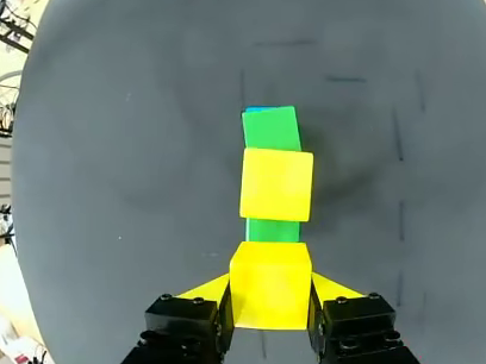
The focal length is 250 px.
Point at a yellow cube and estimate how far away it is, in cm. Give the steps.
Pixel: (275, 193)
Edges: (242, 182), (311, 187)
Size in the image = sqrt((311 - 242)**2 + (187 - 182)**2) = 69 px
True size ~ 3.0 cm
Distance from the camera = focal length * true size / size in the image = 250 * 3.0 / 69 = 10.9 cm
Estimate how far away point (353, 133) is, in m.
0.196
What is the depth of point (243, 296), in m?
0.090
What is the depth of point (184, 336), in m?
0.062
